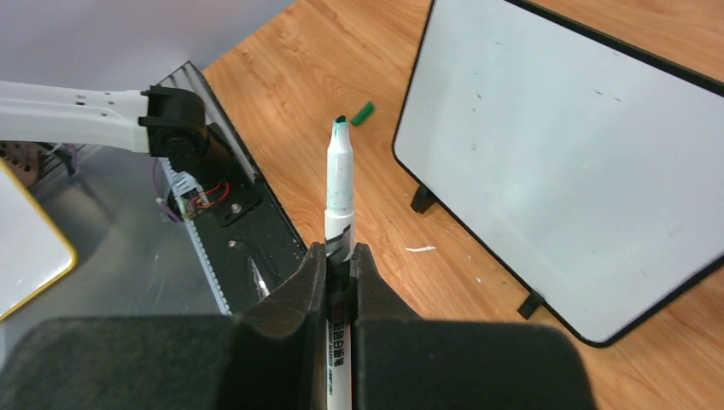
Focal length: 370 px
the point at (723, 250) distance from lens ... 219 millimeters
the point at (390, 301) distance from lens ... 86 millimeters
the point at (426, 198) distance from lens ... 422 millimeters
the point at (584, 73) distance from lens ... 250 millimeters
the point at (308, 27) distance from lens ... 660 millimeters
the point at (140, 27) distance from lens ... 648 millimeters
